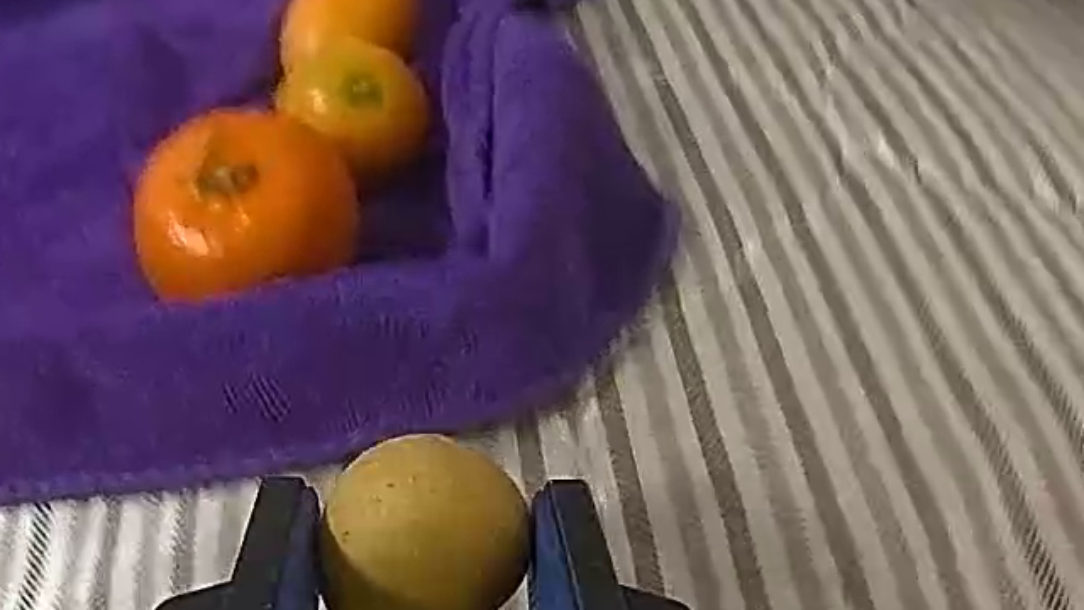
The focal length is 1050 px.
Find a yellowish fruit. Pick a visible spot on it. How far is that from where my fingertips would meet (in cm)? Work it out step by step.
Where the fingertips would meet: pixel (431, 532), depth ≈ 12.9 cm
Yellowish fruit: pixel (424, 543), depth ≈ 10.9 cm
Forward = object depth − fingertip depth = 10.9 − 12.9 = -2.0 cm
Right of the fingertips ≈ -0.1 cm
Down from the fingertips ≈ -0.5 cm
Total distance = √(forward² + right² + down²) = √((-2.0)² + (-0.1)² + (-0.5)²) = 2.1 cm
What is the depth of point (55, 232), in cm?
24.9
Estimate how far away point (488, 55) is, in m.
0.220
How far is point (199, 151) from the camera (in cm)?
18.9
